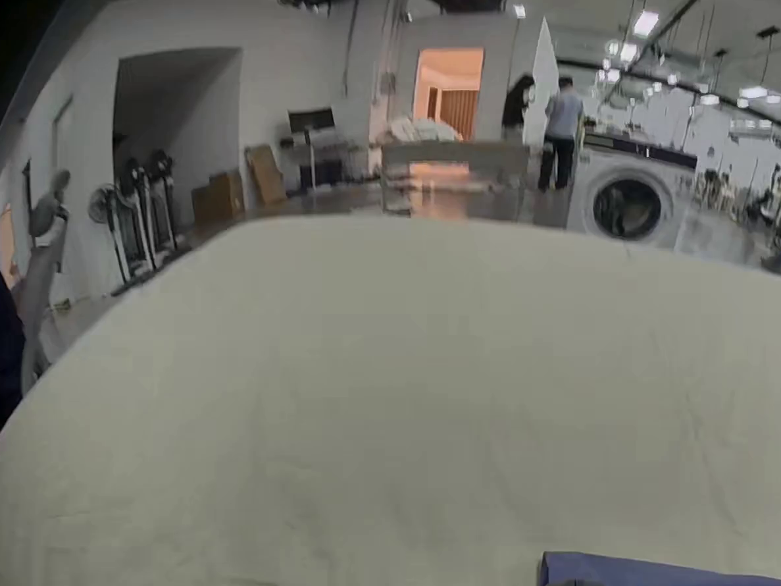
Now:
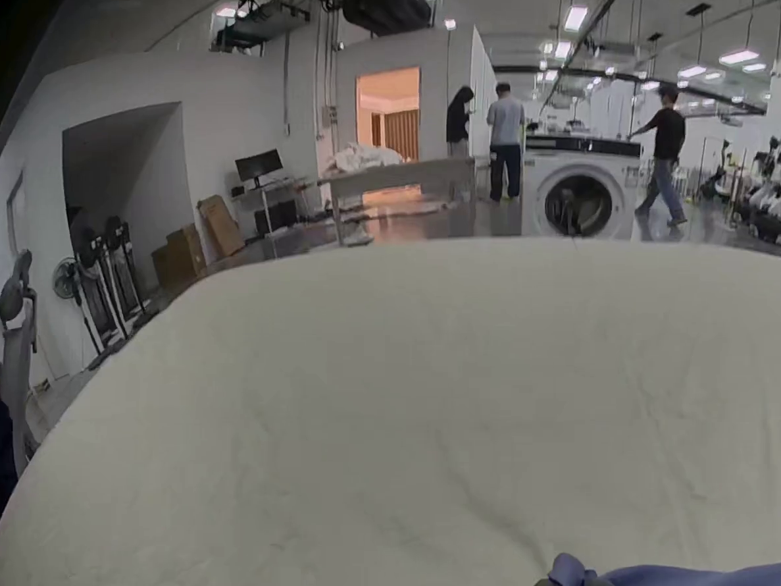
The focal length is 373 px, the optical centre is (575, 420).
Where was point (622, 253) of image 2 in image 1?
[671, 263]
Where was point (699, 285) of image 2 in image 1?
[746, 308]
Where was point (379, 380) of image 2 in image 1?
[416, 356]
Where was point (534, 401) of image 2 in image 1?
[578, 404]
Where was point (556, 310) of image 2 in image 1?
[605, 312]
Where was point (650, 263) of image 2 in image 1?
[698, 278]
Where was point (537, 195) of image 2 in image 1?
[588, 192]
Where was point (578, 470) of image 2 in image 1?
[619, 485]
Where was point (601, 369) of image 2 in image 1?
[648, 381]
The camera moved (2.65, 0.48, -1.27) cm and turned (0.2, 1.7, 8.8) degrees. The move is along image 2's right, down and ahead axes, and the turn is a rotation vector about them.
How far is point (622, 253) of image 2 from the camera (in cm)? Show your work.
Same point in image 1: (671, 263)
Lens distortion: too large to triangulate
Estimated depth ≈ 68.8 cm
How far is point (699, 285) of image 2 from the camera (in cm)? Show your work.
Same point in image 1: (746, 308)
Lens distortion: too large to triangulate
Estimated depth ≈ 57.7 cm
